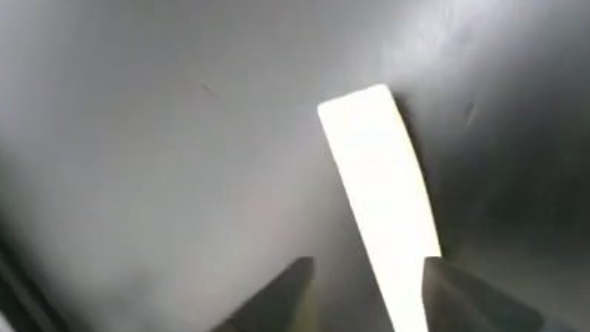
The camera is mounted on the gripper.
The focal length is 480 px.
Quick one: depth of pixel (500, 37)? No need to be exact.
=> 12 centimetres, roughly.
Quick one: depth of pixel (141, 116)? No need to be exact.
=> 17 centimetres, roughly.
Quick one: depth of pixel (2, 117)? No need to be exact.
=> 19 centimetres, roughly.
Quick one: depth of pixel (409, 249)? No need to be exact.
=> 13 centimetres, roughly.
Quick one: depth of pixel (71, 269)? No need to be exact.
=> 19 centimetres, roughly.
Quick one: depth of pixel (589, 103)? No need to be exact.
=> 11 centimetres, roughly.
